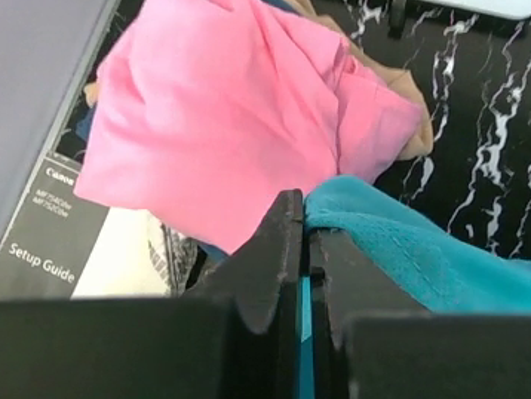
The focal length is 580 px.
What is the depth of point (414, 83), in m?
0.54
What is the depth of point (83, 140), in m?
0.56
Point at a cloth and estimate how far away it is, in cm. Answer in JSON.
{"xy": [235, 103], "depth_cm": 46.6}
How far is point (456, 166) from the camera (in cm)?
52.3
